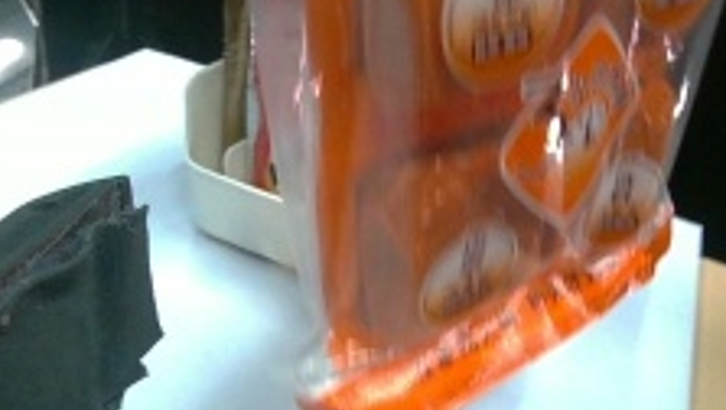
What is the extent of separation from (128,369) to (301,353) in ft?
0.88

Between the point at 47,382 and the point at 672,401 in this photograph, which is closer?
the point at 47,382

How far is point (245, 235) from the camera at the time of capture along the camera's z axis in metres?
0.40

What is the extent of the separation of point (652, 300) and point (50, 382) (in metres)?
0.42

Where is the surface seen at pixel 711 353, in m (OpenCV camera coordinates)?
(0.212, 0.090, 0.417)

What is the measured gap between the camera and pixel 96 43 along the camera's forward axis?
59.35 inches

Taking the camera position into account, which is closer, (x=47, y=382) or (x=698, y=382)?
(x=47, y=382)

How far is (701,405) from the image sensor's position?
1.234ft

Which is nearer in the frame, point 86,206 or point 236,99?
point 86,206

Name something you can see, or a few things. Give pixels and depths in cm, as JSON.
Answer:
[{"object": "small white tray", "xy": [229, 193], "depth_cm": 38.7}]

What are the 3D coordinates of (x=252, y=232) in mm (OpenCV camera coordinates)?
(-61, 15, 400)

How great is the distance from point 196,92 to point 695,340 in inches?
12.71

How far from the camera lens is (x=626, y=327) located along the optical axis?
0.41 m

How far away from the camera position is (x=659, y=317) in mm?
417

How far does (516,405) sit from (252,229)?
0.17 metres

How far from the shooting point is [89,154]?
0.49 meters

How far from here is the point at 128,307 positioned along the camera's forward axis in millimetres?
91

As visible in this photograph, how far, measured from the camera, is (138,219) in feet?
0.30
